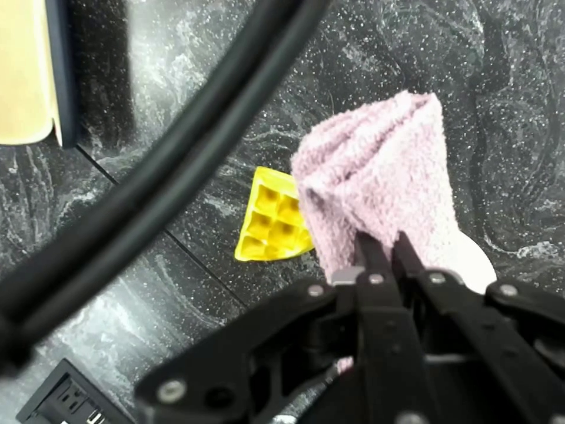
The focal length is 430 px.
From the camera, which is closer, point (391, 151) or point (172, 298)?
point (391, 151)

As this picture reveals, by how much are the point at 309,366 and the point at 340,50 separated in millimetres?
277

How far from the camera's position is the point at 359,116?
0.174 m

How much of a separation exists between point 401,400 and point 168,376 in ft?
0.152

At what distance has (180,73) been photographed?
1.248 feet

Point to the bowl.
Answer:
(477, 268)

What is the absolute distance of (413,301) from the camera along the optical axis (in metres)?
0.130

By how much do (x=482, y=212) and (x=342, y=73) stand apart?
0.517 ft

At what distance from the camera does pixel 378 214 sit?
0.511ft

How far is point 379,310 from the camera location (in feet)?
0.339

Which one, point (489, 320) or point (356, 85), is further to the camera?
point (356, 85)

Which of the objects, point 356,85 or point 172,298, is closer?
point 356,85

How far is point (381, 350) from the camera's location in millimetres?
88

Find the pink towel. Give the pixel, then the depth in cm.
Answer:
[386,171], 15.5 cm

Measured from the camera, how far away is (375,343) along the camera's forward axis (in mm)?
91

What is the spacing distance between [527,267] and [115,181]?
380mm

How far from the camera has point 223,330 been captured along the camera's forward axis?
10.3 cm

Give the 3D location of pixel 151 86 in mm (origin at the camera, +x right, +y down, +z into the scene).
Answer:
(-117, -112, 392)

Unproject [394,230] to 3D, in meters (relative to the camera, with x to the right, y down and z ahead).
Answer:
(0.042, 0.007, 0.158)
